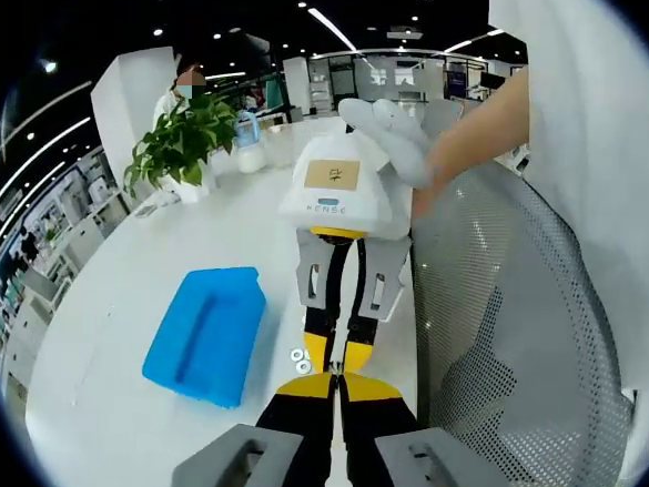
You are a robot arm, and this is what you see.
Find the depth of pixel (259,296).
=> around 28.6 centimeters
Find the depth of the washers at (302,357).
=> around 23.3 centimeters
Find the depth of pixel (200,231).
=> around 50.7 centimeters
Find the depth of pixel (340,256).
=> around 18.3 centimeters
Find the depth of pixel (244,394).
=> around 20.5 centimeters
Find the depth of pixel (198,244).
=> around 46.3 centimeters
